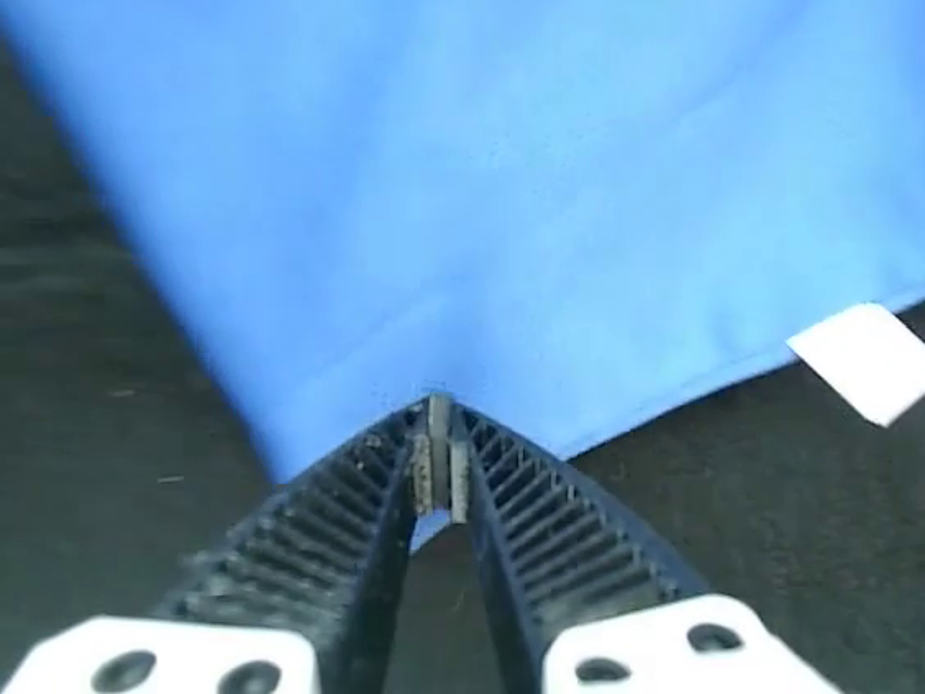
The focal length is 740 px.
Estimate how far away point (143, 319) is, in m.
0.152
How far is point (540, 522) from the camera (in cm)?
9.5
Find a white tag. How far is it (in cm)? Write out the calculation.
Position in the image: (870, 363)
Opposite edges: (837, 391), (901, 323)
Span in pixels = √((901 − 837)² + (391 − 323)²) = 93 px
Actual span ≈ 1.7 cm
Depth = focal length × actual span / span in pixels = 740 × 1.7 / 93 = 13.5 cm
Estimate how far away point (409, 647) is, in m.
0.161
